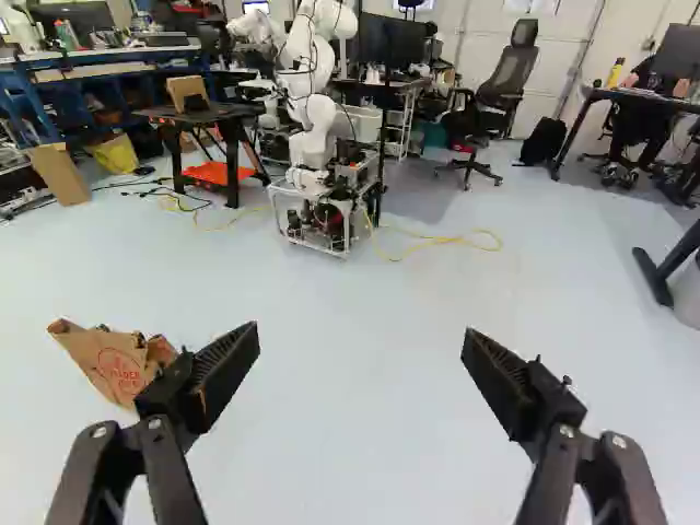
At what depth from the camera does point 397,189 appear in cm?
240.3

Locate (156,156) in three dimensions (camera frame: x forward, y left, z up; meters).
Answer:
(2.961, 2.306, 1.362)

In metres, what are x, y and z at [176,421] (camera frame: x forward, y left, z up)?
(0.107, 0.075, -0.060)

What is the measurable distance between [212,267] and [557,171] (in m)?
3.353

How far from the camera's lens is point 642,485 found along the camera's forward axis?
82 mm

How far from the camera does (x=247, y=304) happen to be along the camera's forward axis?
1.310 meters

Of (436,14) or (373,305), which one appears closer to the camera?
(373,305)

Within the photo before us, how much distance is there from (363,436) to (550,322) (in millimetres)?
1046

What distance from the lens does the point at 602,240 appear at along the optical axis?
1.828 metres

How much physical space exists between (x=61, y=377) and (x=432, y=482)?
1.434 meters

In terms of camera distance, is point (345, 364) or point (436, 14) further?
point (436, 14)

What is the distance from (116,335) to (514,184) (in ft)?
10.146

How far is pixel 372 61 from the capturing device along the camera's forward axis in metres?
1.948

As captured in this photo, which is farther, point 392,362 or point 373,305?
point 373,305

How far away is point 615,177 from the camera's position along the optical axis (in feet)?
8.926

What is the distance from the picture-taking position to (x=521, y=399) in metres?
0.116

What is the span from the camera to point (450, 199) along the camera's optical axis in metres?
2.265

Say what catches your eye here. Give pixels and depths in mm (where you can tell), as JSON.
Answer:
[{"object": "black table", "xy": [212, 125]}, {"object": "office chair", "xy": [498, 93], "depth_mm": 2172}, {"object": "yellow cable", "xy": [439, 243]}, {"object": "bag", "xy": [116, 369], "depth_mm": 836}]
